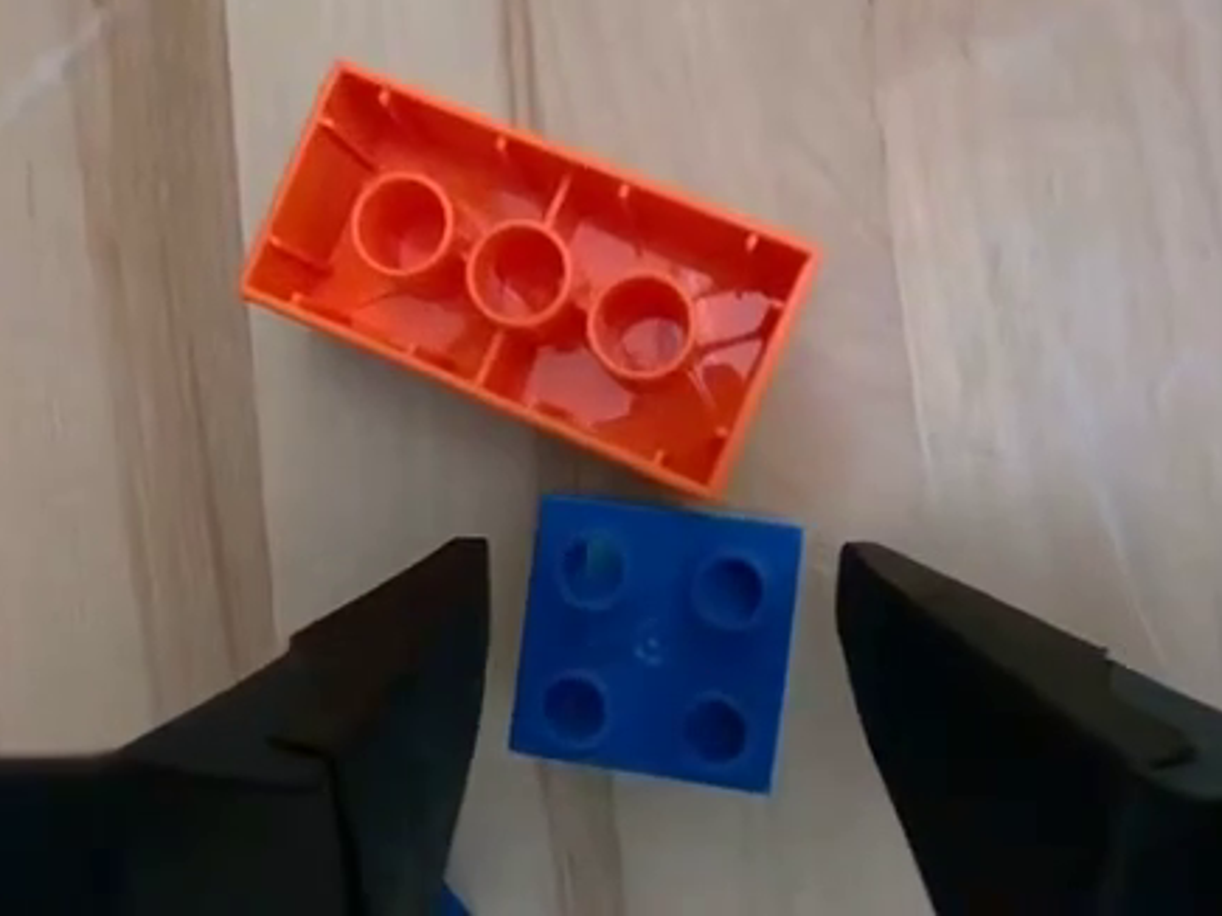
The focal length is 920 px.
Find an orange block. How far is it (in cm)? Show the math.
Location: (526, 273)
Endpoints: (475, 395), (579, 159)
Size in pixels = sqrt((579 - 475)^2 + (395 - 159)^2) = 258 px
True size: about 3.1 cm
Depth = focal length * true size / size in pixels = 920 * 3.1 / 258 = 11.1 cm
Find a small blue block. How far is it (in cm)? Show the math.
Location: (664, 639)
Endpoints: (523, 623), (787, 660)
Size in pixels = sqrt((787 - 523)^2 + (660 - 623)^2) = 267 px
True size: about 3.1 cm
Depth = focal length * true size / size in pixels = 920 * 3.1 / 267 = 10.7 cm
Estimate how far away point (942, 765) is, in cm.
8.3
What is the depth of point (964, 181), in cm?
12.4
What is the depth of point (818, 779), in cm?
12.3
